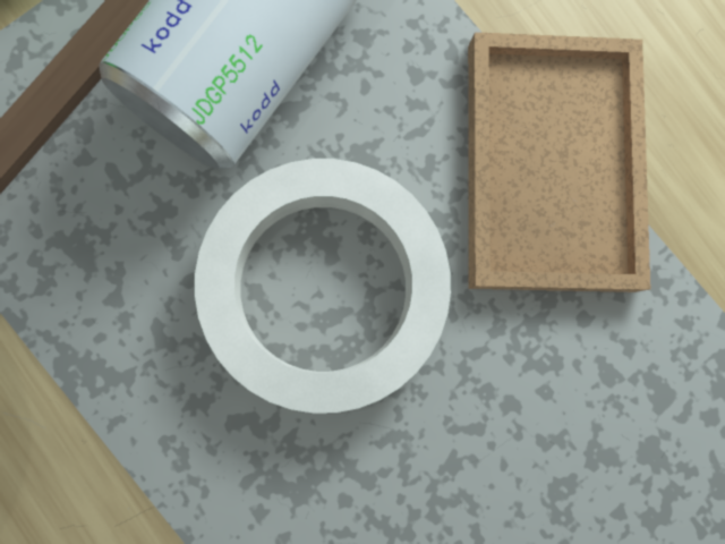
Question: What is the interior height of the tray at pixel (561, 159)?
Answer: 0.8cm

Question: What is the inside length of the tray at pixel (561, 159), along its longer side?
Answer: 10.5cm

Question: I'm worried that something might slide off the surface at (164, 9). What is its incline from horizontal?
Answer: 29°

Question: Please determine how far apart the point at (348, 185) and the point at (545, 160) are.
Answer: 9.6cm

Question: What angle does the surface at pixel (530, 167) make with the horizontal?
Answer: 0°

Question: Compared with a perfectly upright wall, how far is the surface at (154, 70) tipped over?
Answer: 86°

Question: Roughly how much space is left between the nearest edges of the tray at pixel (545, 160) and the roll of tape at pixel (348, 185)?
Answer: 1.3cm

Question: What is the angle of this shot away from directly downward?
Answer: 7°

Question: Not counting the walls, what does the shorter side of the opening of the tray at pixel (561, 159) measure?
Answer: 6.7cm

